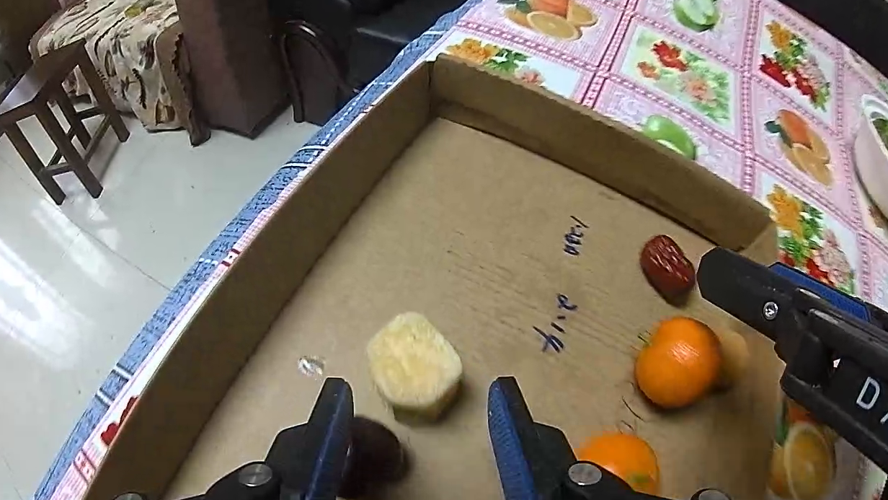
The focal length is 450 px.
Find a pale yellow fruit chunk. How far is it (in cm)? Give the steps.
Pixel: (414, 366)
Edges: (379, 331), (448, 404)
Apparent size = sqrt((448 - 379)**2 + (404 - 331)**2) = 100 px
True size ~ 3.3 cm
Distance from the camera = focal length * true size / apparent size = 450 * 3.3 / 100 = 14.8 cm
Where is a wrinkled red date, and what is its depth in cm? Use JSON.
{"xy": [667, 268], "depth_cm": 17.9}
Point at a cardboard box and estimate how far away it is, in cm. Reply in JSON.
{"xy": [447, 203], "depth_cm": 21.1}
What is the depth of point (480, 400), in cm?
16.3
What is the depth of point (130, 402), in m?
0.16
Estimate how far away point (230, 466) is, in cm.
14.7
